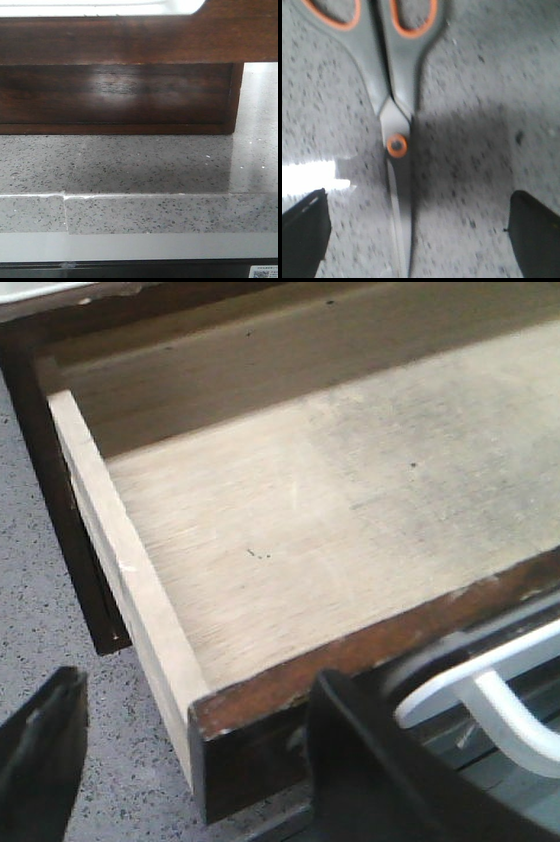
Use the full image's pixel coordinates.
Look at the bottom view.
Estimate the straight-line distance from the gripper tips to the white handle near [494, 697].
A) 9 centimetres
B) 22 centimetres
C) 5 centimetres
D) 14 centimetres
A
